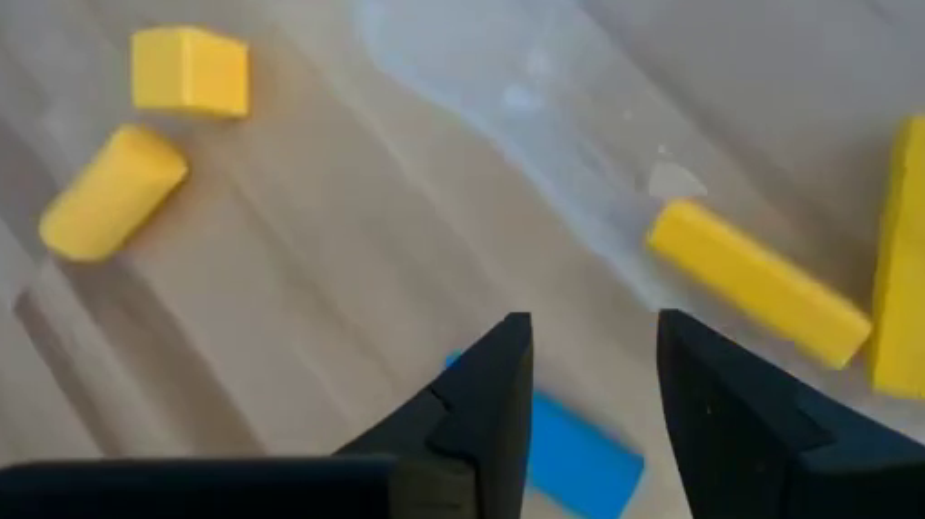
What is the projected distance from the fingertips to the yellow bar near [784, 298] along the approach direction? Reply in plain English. Estimated 4.3 centimeters.
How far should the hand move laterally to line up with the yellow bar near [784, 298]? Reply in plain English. It comes to 5.2 centimeters right.
